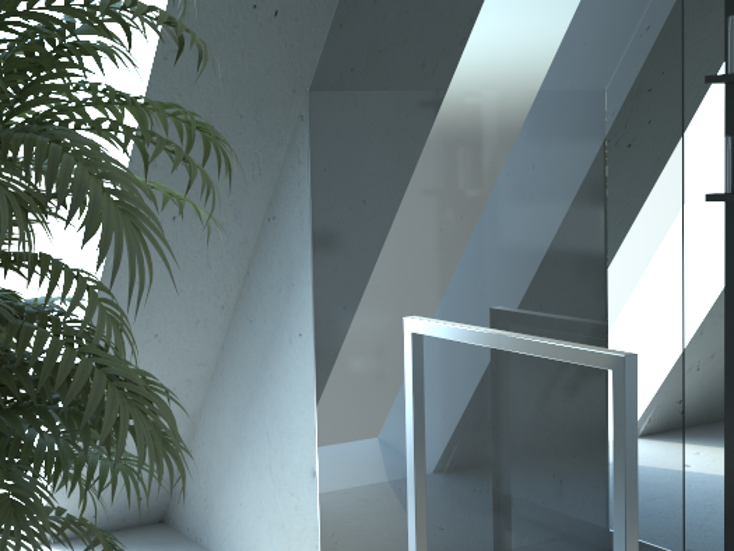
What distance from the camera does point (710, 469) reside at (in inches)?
136

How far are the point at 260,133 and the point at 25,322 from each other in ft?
5.18

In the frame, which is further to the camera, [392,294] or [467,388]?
[392,294]

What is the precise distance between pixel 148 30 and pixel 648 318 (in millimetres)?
1337

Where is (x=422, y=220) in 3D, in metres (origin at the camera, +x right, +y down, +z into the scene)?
(0.12, -0.12, 2.74)

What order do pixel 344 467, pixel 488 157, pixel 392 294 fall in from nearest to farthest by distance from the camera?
pixel 488 157 < pixel 392 294 < pixel 344 467

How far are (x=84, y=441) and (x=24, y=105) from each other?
517 mm

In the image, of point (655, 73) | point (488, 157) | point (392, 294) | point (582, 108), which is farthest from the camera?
point (392, 294)

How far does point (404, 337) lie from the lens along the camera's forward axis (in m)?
2.61

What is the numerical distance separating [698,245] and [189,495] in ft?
5.62

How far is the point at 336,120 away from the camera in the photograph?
9.88 feet

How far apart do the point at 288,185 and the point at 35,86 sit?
1464 millimetres

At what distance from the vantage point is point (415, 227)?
2.77 metres

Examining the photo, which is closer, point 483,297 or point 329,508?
point 483,297

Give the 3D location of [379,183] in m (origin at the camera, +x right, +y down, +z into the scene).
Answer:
(0.03, -0.21, 2.88)

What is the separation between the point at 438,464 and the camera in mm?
2765

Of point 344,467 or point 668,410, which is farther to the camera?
point 344,467

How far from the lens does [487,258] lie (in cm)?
257

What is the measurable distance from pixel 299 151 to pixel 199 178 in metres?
0.27

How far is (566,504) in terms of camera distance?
7.95 ft

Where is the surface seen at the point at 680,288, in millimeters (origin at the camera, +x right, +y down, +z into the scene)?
(524, 22, 2146)

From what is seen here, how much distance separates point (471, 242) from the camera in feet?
8.55

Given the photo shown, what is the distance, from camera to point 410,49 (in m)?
2.73
